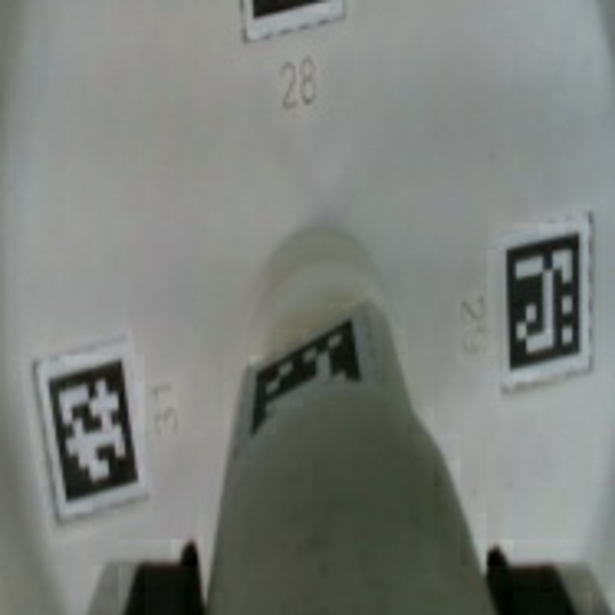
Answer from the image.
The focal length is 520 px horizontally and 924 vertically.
Q: What's the camera's distance to the point at column 152, row 343 in centimeters?
A: About 13.9 cm.
Q: Determine whether the point at column 396, row 300 is located at a distance greater than 7 cm from the camera. (Y/N)
A: Y.
Q: The point at column 258, row 195: more than 20 cm from the lens or not? (Y/N)
A: N.
Q: How far back from the lens is the point at column 291, row 205 in centimeters?
A: I'd say 13.6 cm.
Q: Depth estimate for the point at column 356, row 238, please. Measure in centimeters.
A: I'd estimate 13.8 cm.
Q: Say how far the point at column 60, row 409 is from the point at column 258, row 195. Measure in centimeters.
A: Best guess: 6.2 cm.
